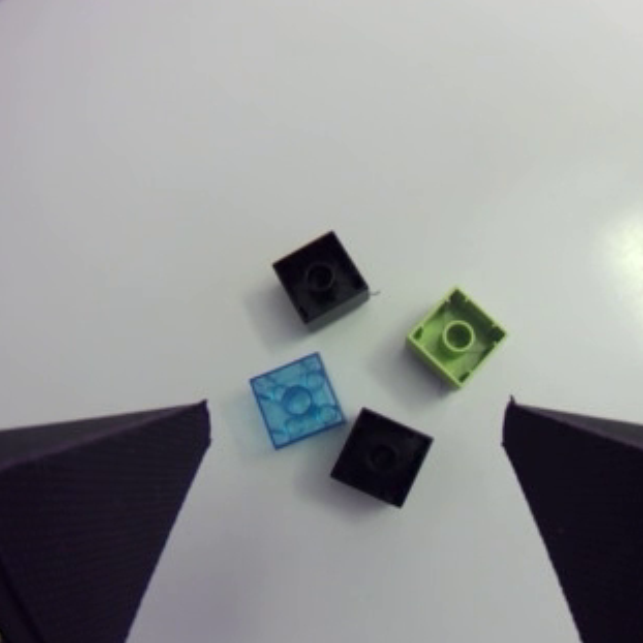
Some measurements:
how wide would u say the small light-blue plastic square brick near (298, 400) is
A rough figure will do. Write numbers in words. Three centimetres.
distance camera the small light-blue plastic square brick near (298, 400)
A rough figure will do. Write numbers in words. Nineteen centimetres.
